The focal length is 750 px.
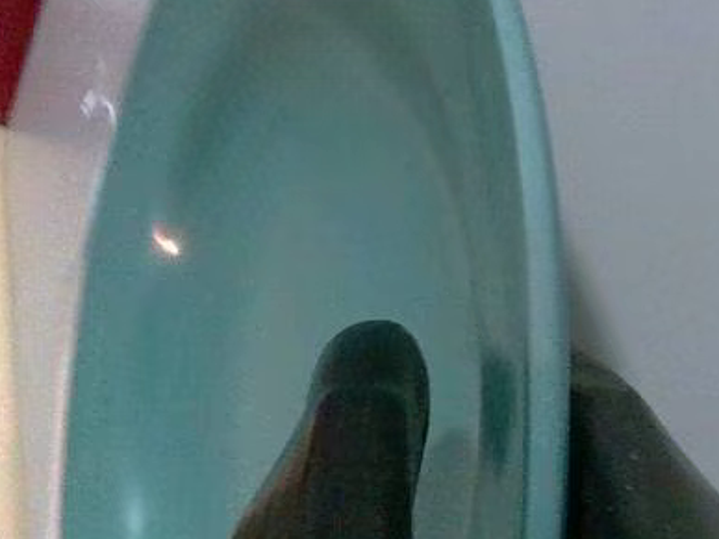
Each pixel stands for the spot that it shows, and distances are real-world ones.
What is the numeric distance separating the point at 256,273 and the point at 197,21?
5.8 cm

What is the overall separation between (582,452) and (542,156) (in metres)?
0.026

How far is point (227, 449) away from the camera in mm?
181

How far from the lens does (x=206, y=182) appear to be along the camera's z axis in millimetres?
194

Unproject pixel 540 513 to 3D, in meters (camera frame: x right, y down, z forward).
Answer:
(0.015, 0.021, 0.062)

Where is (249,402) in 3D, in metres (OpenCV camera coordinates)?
(-0.025, 0.031, 0.174)

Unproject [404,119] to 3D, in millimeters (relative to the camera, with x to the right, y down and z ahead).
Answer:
(7, -23, 119)

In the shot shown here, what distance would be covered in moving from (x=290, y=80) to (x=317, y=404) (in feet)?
0.309

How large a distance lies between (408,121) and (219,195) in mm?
83

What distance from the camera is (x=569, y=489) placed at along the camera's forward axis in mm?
64

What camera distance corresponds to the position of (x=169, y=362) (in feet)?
0.676

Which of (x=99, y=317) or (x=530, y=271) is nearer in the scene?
(x=530, y=271)

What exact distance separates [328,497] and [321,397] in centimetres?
1.6

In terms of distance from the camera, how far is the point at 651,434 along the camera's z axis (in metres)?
0.067

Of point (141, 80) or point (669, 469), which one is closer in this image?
point (669, 469)

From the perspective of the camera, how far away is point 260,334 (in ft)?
0.557

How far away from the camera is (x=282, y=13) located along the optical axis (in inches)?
5.90

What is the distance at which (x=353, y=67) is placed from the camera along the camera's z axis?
13.2cm

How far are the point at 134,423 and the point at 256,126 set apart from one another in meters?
0.094

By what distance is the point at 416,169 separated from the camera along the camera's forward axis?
0.383ft

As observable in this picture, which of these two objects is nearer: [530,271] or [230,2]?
[530,271]
